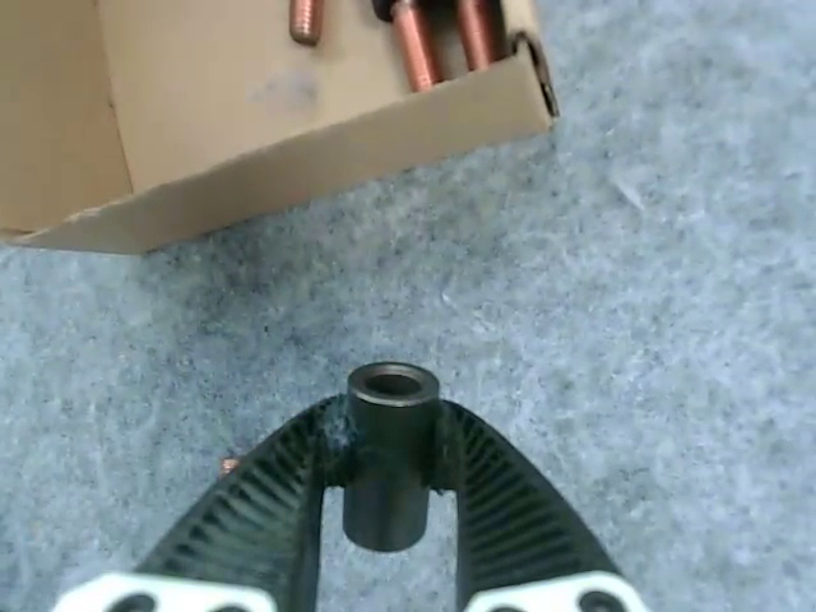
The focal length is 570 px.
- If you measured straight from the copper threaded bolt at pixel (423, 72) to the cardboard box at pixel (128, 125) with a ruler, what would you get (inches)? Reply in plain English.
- In the real scene, the copper threaded bolt at pixel (423, 72) and the cardboard box at pixel (128, 125) are separated by 4.4 inches, point to point.
